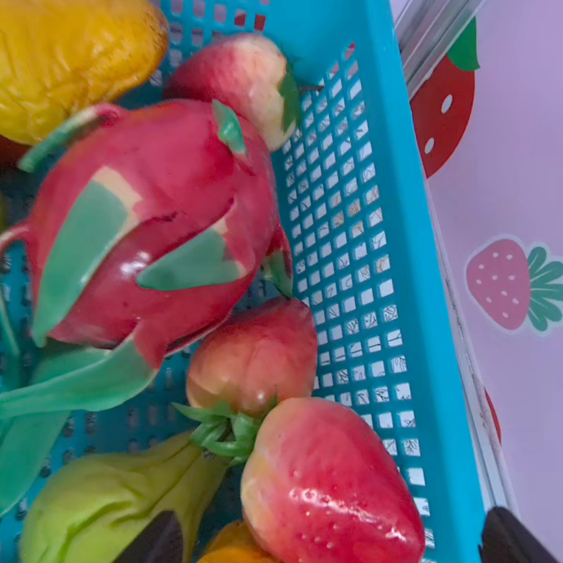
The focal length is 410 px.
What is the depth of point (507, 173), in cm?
29.8
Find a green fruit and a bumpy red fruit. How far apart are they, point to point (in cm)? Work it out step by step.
Green fruit: pixel (101, 499), depth: about 15.1 cm
Bumpy red fruit: pixel (330, 512), depth: about 15.0 cm
Offset across the image: about 8.4 cm
Depth offset = 15.1 - 15.0 = 0.1 cm
Distance = sqrt(offset across the image^2 + depth offset^2) = sqrt(8.4^2 + 0.1^2) = 8.4 cm
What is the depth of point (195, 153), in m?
0.156
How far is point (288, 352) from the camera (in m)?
0.188
